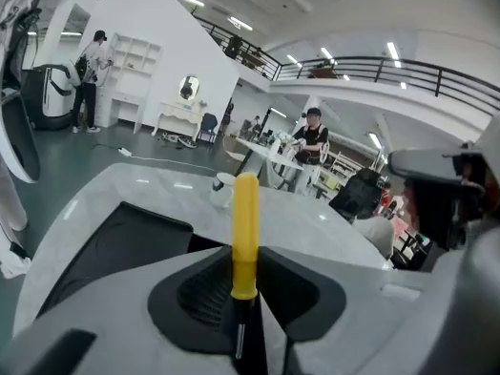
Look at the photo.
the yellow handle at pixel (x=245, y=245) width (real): 1.8 cm
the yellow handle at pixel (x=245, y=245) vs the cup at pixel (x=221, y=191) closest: The yellow handle
